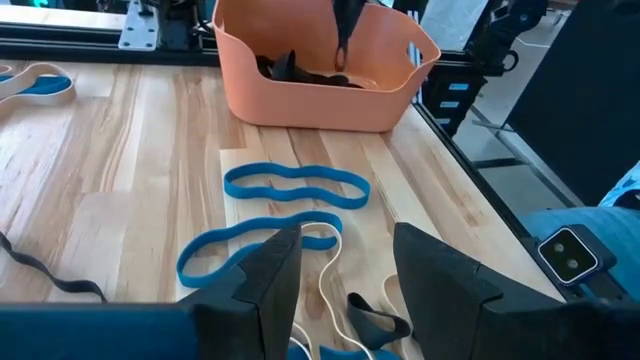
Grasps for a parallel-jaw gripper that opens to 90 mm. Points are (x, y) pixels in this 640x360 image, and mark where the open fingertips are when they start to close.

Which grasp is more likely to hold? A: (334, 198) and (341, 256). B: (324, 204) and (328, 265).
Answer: B

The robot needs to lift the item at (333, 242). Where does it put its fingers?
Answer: [[294, 236], [349, 223]]

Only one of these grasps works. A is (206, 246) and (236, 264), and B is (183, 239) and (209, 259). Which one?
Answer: B

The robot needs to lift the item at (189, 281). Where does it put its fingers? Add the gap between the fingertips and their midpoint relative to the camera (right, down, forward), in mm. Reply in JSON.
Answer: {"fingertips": [[197, 220], [229, 260]], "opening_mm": 55, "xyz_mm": [-99, 52, 295]}

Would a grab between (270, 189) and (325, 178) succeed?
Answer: No

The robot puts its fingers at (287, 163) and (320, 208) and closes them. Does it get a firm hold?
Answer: Yes

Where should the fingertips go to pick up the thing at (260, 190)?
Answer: [[298, 206], [300, 163]]

